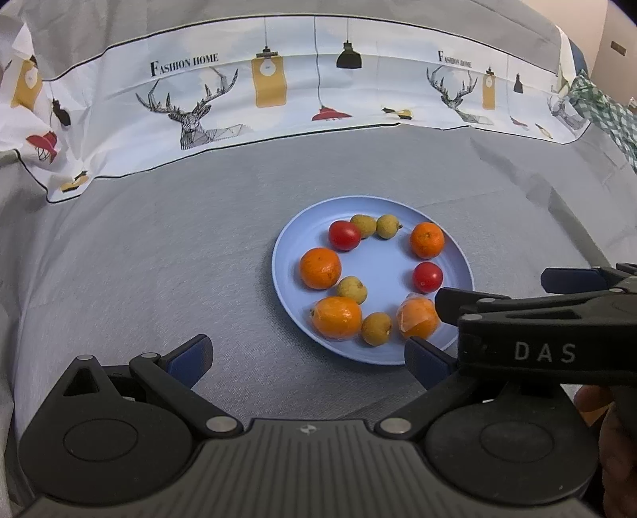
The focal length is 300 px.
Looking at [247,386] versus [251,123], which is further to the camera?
[251,123]

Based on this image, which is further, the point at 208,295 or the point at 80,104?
the point at 80,104

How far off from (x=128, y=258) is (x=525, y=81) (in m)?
1.155

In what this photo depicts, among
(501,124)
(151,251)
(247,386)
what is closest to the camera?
(247,386)

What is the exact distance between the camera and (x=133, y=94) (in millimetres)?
402

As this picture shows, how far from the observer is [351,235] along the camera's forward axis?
0.301 metres

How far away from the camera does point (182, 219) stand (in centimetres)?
33.4

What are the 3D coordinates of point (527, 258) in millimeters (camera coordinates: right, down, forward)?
(299, -13, 331)

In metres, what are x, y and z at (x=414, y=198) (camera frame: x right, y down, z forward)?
(0.143, -0.096, 0.386)

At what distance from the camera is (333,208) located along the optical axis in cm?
33.4

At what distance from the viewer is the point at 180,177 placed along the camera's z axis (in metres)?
0.384

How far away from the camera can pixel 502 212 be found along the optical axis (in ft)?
1.266

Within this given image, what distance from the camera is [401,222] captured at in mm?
338

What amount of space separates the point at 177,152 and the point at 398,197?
1.162 ft

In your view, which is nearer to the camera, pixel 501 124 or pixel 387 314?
pixel 387 314

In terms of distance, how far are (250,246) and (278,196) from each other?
0.090 m

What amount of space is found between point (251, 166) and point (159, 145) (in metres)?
0.193

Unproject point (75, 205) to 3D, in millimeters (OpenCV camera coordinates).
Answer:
(-354, -93, 334)

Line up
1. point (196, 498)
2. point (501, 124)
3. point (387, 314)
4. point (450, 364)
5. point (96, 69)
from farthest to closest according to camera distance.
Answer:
point (501, 124), point (96, 69), point (387, 314), point (450, 364), point (196, 498)

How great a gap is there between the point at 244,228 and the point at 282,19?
435 millimetres

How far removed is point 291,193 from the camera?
1.232ft

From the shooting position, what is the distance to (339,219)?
1.101ft

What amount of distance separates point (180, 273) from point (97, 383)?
0.233 m
